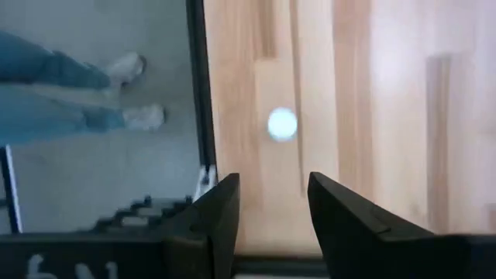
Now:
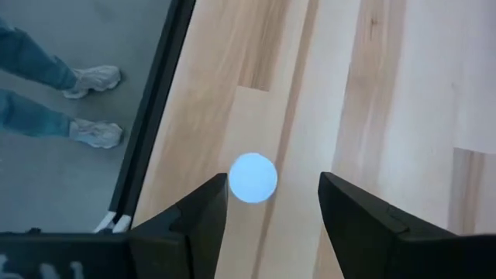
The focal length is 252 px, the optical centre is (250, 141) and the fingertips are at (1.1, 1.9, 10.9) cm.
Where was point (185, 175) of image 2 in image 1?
[240, 136]
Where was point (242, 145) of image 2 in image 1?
[270, 104]
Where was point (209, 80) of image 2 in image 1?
[234, 64]
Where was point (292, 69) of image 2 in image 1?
[289, 34]
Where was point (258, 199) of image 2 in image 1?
[289, 138]
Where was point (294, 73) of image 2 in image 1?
[292, 36]
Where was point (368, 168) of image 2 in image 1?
[361, 92]
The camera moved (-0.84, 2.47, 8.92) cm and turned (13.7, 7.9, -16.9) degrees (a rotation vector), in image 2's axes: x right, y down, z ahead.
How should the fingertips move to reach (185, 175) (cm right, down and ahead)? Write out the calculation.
In image 1: (240, 136)
Lens distortion: small, but the parallax is too slight for a reliable depth
Estimated depth: about 19.7 cm
Right of the camera = (x - centre x) * depth / focal length = (185 - 250) * 19.7 / 252 = -5.1 cm
Down from the camera = (y - centre y) * depth / focal length = (175 - 141) * 19.7 / 252 = 2.7 cm
From the fingertips = (right, down, depth) - fingertips = (-5.1, 2.7, 19.7) - (1.1, 1.9, 10.9) = (-6.2, 0.8, 8.8) cm
Between the fingers? no
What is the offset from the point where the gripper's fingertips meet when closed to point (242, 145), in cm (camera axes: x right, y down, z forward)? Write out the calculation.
In image 1: (270, 104)
Lens distortion: small
With the camera's turn undone = (270, 104) rotated by (-13.7, -7.9, 16.9) degrees = (236, 166)
Parallax in y = 166 - 145 = 21 px
Pixels from centre = 166 - 141 = 25 px
Depth = (focal length * move down - pixels from centre * move ahead) / parallax = (252 * 2.47 - 25 * 8.92) / 21 = (622.44 - 223) / 21 = 399.44 / 21 = 19.0 cm
Right of the camera = (x - centre x) * depth / focal length = (242 - 250) * 19.0 / 252 = -0.6 cm
Down from the camera = (y - centre y) * depth / focal length = (145 - 141) * 19.0 / 252 = 0.3 cm
From the fingertips = (right, down, depth) - fingertips = (-0.6, 0.3, 19.0) - (1.1, 1.9, 10.9) = (-1.7, -1.6, 8.1) cm
Between the fingers? no
